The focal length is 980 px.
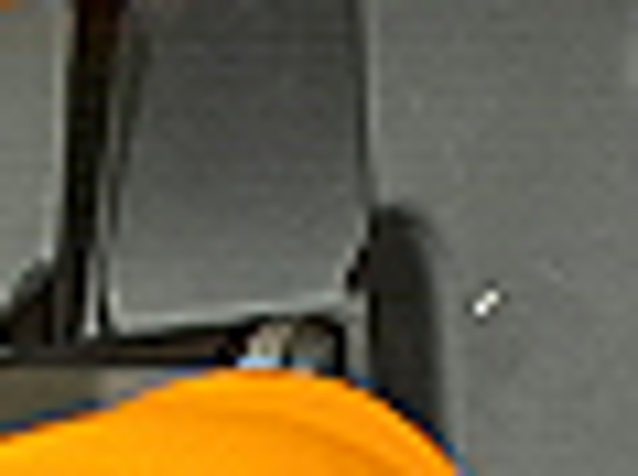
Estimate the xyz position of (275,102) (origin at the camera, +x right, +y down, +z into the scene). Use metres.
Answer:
(-0.024, -0.076, 0.548)

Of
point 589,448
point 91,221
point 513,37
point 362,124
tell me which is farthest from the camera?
point 91,221

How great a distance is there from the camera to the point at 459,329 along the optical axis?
440mm

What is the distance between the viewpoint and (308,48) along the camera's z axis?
0.55 metres

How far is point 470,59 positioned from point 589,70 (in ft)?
0.19

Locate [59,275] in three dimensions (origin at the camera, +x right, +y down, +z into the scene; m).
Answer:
(-0.151, 0.022, 0.572)

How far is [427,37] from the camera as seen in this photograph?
1.577ft

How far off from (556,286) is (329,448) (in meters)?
0.33

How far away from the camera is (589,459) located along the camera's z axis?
1.325 feet

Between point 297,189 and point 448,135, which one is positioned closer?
point 448,135

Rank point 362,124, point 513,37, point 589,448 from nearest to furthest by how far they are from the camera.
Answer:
point 589,448 → point 513,37 → point 362,124

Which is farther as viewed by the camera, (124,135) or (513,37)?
(124,135)

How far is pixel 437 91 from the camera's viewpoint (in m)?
0.47

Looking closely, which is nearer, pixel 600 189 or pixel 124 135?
pixel 600 189

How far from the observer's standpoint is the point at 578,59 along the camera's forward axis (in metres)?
0.45

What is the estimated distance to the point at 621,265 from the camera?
1.381ft

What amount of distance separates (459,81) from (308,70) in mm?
107

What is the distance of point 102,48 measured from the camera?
0.61m

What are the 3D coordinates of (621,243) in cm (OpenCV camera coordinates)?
(13.2, 0.2, 42.3)

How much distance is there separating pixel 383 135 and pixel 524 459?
0.17 metres

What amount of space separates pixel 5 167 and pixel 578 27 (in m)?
0.35

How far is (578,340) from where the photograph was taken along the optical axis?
16.51 inches

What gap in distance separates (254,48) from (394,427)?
1.444 feet
